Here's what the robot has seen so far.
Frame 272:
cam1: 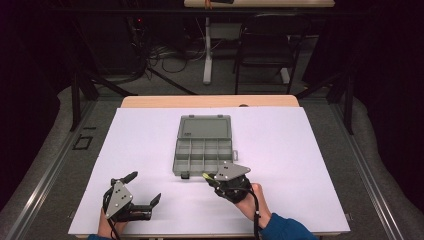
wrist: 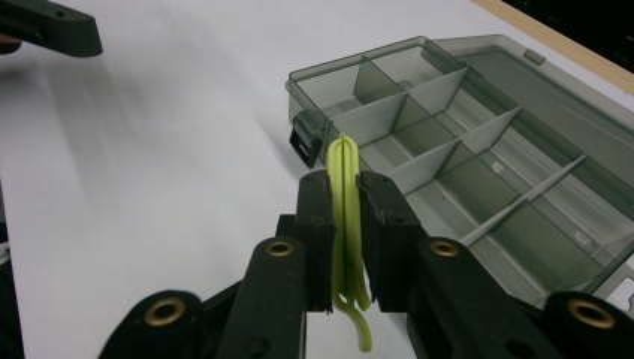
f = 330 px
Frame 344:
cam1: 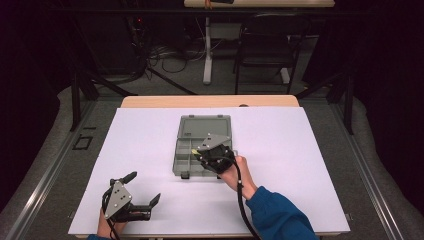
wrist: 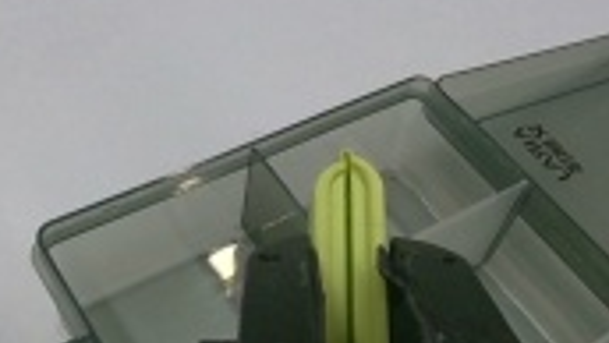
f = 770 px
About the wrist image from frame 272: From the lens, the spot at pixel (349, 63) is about 24 centimetres away.
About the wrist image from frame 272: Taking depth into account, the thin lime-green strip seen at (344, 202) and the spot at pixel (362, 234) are 1 centimetre apart.
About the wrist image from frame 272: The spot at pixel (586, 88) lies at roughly 30 centimetres from the camera.
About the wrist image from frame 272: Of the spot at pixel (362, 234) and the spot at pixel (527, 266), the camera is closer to the spot at pixel (362, 234).
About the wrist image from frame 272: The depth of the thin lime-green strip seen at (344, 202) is 9 centimetres.
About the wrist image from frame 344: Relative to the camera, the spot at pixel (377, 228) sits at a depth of 9 centimetres.
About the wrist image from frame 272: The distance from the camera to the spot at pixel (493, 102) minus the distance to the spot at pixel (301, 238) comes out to 16 centimetres.
